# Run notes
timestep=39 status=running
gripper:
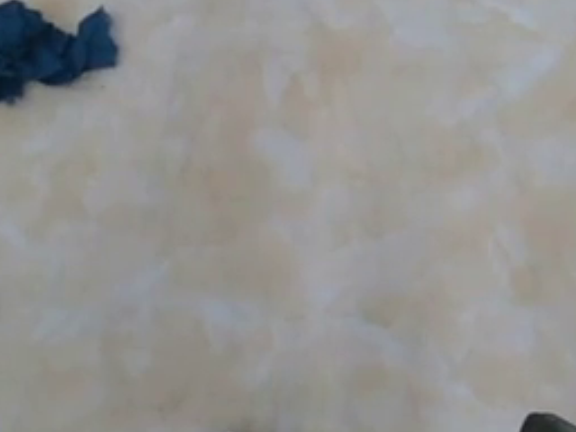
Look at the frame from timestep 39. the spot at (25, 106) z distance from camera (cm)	34
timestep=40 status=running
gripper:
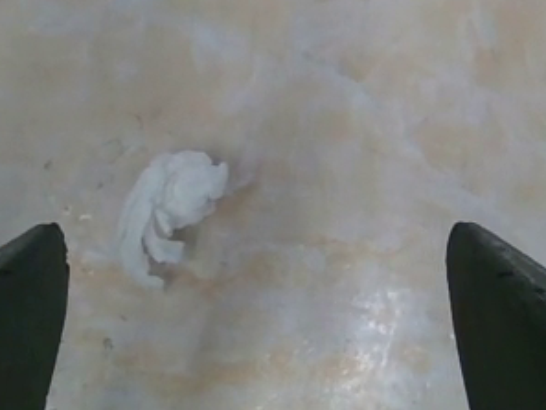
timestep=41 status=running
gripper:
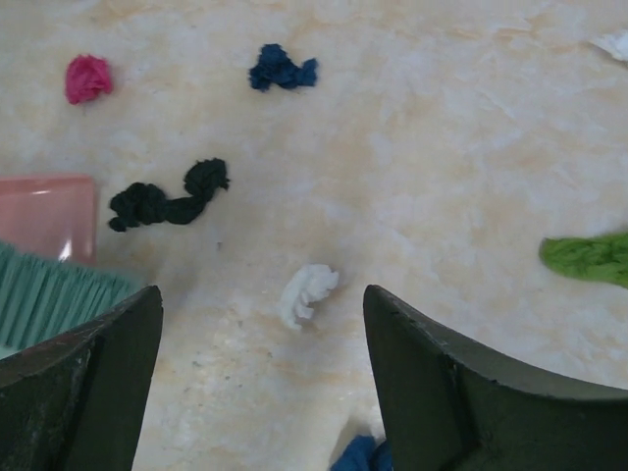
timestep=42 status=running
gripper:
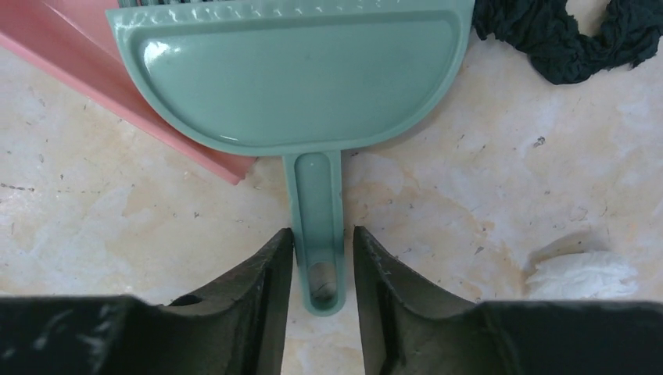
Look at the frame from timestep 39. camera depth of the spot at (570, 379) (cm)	30
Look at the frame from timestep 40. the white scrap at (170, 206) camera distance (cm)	25
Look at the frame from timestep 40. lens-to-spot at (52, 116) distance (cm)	27
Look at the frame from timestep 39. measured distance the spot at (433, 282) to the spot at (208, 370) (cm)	8
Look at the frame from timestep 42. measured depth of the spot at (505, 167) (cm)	15
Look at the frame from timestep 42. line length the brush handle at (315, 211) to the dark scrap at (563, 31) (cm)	12
